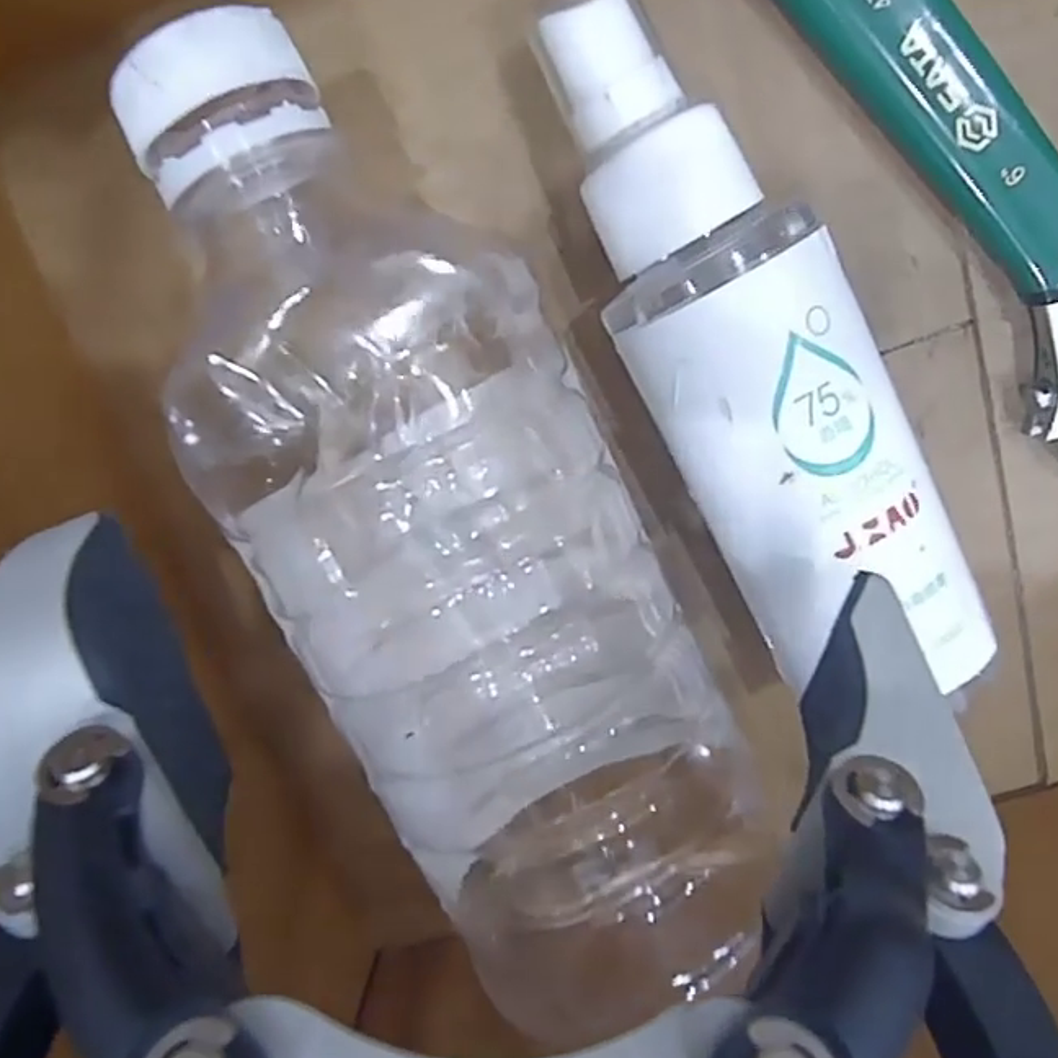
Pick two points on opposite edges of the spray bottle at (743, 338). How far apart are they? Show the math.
Physical span ≈ 3.9 cm
Endpoints: (636, 387), (851, 289)
Apparent span = √((851 - 636)² + (387 - 289)²) = 236 px
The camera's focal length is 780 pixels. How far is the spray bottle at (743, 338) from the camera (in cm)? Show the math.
Distance = focal length · physical span / apparent span = 780 · 3.9 / 236 = 12.9 cm
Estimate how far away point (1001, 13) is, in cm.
13.6
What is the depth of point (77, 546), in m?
0.106
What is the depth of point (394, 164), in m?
0.154
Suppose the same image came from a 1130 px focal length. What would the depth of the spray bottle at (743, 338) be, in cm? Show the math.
Distance = focal length · physical span / apparent span = 1130 · 3.9 / 236 = 18.7 cm
